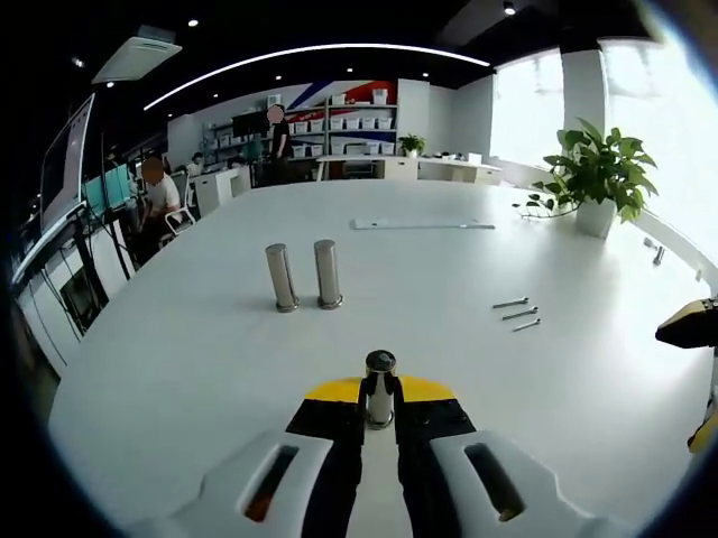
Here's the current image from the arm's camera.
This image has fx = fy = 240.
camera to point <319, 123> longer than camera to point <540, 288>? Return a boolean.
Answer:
True
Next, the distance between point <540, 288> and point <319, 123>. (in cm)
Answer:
534.5 cm
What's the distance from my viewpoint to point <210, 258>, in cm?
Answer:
32.4 cm
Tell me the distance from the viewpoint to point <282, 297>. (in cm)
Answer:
21.7 cm
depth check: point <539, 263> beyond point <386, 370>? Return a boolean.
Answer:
True
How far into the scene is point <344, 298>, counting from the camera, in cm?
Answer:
24.3 cm
